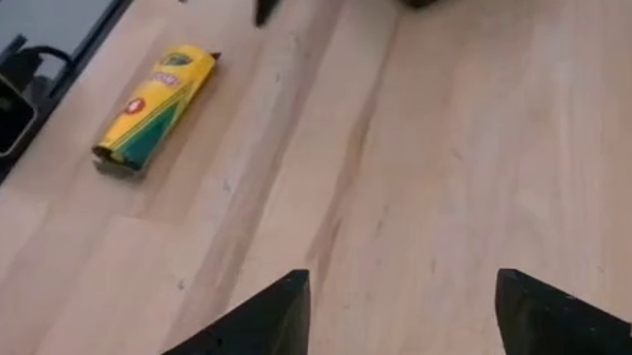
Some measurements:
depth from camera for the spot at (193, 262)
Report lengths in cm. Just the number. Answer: 26.9
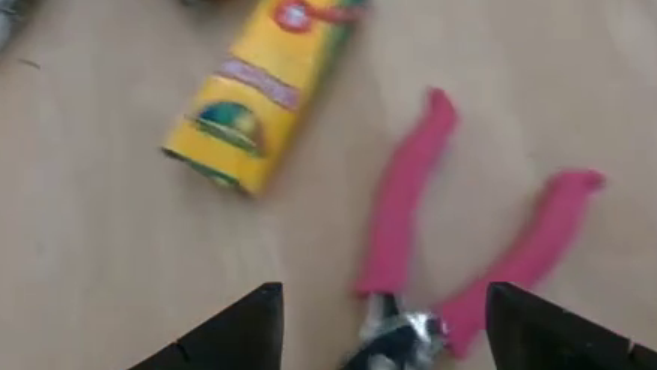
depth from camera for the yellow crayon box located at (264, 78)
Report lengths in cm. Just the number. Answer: 17.0
